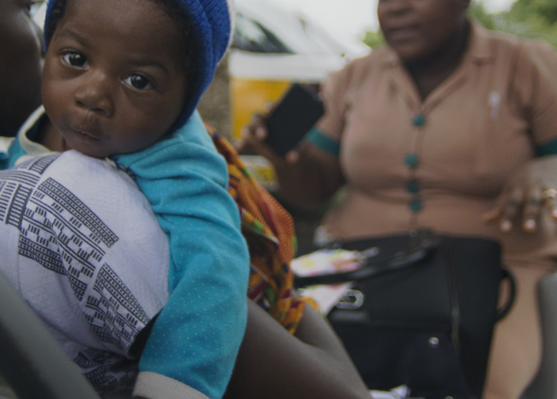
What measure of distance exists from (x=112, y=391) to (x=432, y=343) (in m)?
1.20

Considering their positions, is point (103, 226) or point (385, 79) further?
point (385, 79)

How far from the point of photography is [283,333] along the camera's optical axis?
95cm

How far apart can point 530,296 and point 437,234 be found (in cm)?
41

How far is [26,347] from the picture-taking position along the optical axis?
0.43 meters

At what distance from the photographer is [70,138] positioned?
95 cm

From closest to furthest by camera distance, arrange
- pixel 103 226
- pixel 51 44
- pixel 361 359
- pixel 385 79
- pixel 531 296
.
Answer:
pixel 103 226
pixel 51 44
pixel 361 359
pixel 531 296
pixel 385 79

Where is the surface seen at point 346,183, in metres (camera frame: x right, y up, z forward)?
(0.33, 0.08, 3.14)

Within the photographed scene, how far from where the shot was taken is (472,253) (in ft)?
6.58

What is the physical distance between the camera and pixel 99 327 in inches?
31.4

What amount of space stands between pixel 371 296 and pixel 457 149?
0.78 metres

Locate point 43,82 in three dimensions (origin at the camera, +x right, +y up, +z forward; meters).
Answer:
(-0.38, 0.19, 0.99)

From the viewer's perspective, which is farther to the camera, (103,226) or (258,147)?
(258,147)

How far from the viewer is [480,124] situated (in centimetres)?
244

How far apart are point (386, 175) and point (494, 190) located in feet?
1.36

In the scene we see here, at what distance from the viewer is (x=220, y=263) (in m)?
0.82

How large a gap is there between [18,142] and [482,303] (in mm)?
1402

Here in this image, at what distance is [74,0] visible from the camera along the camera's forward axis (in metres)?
0.96

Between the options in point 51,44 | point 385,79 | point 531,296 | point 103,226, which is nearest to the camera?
point 103,226

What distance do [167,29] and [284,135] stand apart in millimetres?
1488

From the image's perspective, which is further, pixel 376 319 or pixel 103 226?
pixel 376 319

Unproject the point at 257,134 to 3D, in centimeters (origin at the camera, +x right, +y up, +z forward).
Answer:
(-8, 25, 243)

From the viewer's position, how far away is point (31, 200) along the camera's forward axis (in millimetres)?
766
